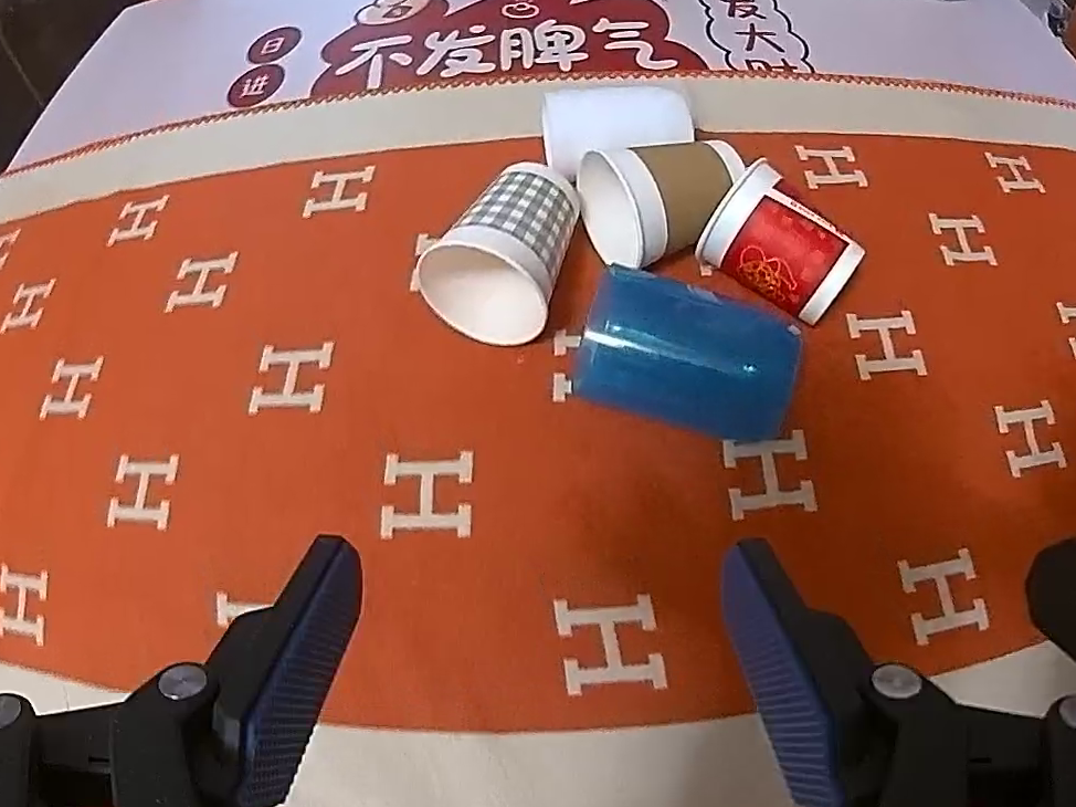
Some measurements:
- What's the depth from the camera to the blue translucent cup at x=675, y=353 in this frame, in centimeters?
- ~31.5 cm
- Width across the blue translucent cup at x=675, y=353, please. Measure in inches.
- ~2.7 in
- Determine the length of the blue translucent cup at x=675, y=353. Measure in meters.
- ~0.106 m
